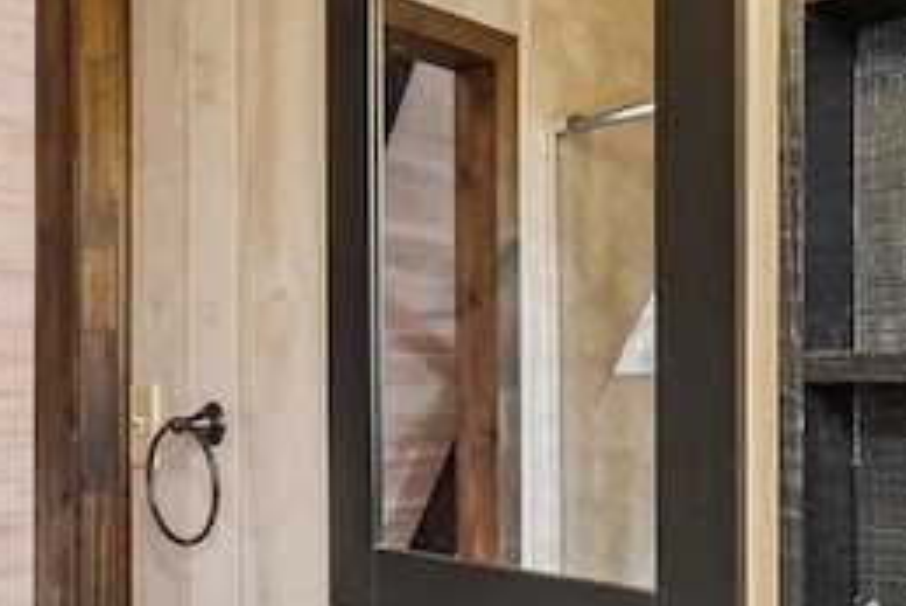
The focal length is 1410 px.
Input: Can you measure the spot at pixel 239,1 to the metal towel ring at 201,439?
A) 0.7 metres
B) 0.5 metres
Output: B
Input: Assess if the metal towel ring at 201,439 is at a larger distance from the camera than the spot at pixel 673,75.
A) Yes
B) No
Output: A
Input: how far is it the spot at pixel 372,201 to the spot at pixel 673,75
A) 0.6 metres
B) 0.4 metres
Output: B
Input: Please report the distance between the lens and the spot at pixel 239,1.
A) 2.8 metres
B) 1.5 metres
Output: B
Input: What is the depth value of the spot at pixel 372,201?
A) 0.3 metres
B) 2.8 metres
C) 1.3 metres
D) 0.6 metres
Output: C
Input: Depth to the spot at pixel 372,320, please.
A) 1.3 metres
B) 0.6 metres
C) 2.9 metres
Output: A
